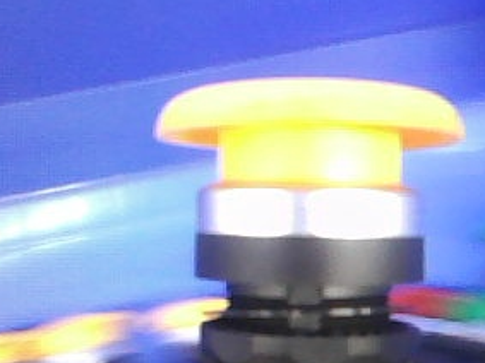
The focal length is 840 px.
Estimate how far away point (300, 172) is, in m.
0.09
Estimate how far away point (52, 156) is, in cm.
37.2
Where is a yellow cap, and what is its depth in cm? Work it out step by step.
Pixel: (280, 130)
Opposite edges: (156, 131), (463, 131)
Apparent size = 463 - 156 = 307 px
Real size ~ 3.6 cm
Distance = focal length * real size / apparent size = 840 * 3.6 / 307 = 9.9 cm
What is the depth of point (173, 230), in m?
0.37
